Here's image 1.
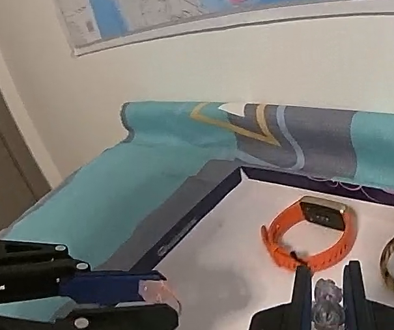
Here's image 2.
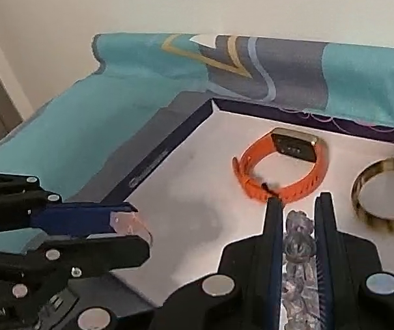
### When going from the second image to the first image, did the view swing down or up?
up

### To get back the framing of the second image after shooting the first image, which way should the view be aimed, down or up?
down

